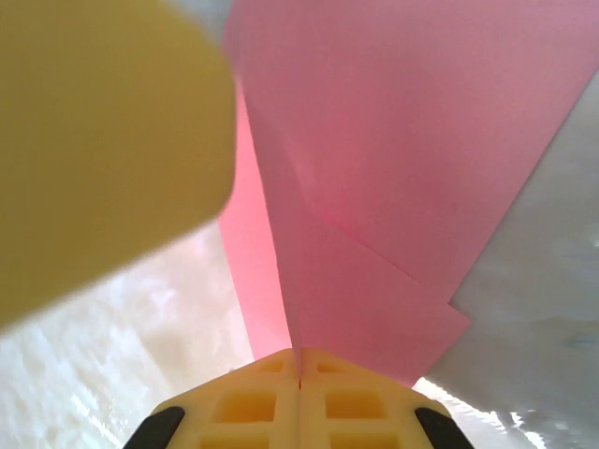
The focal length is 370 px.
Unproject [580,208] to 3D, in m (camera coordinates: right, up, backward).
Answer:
(0.062, 0.005, -0.081)

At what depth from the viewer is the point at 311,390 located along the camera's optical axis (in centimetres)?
6.9

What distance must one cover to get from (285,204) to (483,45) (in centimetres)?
6.7

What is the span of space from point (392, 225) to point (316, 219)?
0.02 metres

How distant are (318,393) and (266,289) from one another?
59 mm

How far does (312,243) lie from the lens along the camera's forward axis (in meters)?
0.11

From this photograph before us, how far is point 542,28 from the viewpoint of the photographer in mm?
80

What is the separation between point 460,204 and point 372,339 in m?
0.05

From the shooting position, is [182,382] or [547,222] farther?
[182,382]

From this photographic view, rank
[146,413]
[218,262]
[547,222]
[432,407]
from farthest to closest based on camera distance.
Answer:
[146,413] > [218,262] > [547,222] > [432,407]

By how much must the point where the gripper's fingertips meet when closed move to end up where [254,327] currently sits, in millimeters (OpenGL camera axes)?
(-17, 1, -35)

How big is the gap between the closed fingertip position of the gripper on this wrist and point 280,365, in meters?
0.01

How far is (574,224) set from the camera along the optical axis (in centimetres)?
8.2

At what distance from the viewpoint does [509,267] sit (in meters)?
0.09

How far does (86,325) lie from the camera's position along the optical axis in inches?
6.91

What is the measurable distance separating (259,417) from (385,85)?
8.5 centimetres

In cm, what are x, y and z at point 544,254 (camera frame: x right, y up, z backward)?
(5.7, -0.6, -8.5)

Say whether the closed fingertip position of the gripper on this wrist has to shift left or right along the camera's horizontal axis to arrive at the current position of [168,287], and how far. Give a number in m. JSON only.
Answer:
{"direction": "left", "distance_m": 0.052}

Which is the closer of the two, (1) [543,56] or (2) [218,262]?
(1) [543,56]

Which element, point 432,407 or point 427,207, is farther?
point 427,207

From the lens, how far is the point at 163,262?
0.476ft

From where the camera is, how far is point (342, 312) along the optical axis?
11.2 cm

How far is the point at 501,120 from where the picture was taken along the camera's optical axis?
0.09m

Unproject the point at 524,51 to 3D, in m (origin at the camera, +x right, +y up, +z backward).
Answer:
(0.050, 0.040, -0.082)

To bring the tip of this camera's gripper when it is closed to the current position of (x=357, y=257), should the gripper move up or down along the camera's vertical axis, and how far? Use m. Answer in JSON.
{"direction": "up", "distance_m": 0.027}

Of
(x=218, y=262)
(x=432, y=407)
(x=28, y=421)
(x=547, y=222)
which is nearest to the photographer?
(x=432, y=407)

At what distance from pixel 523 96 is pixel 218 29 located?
9.2cm
